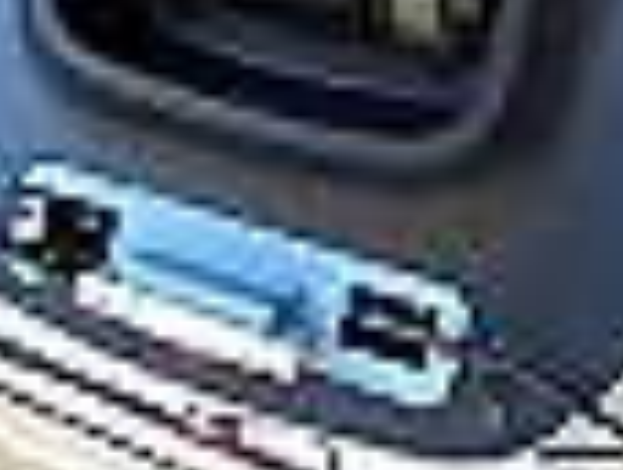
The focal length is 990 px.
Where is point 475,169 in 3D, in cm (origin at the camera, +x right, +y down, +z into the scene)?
(6.8, -2.7, 40.1)

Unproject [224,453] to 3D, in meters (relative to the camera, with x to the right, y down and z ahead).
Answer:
(-0.081, 0.206, 0.941)

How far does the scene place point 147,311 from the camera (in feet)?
1.499

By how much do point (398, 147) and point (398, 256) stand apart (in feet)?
0.203

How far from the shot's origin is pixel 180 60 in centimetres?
45.5

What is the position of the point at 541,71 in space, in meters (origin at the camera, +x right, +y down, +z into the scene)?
(0.090, -0.064, 0.382)

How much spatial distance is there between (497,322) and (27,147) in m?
0.249

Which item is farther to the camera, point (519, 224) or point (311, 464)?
point (311, 464)

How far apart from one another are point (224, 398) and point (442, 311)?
12.8 centimetres

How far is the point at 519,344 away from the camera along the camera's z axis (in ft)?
1.362

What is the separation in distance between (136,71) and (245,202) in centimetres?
7.6

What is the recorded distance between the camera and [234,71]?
1.474ft

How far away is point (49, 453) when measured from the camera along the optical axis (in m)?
1.007

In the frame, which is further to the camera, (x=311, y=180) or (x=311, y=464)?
(x=311, y=464)

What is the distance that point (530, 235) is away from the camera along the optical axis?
40.0 centimetres

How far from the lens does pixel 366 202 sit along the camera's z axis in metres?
0.426

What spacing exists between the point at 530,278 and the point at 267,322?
11.4 cm

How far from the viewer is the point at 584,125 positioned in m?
0.381

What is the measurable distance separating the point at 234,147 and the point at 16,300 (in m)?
0.164

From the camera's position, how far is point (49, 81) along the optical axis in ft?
1.588

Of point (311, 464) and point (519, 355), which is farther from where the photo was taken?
point (311, 464)
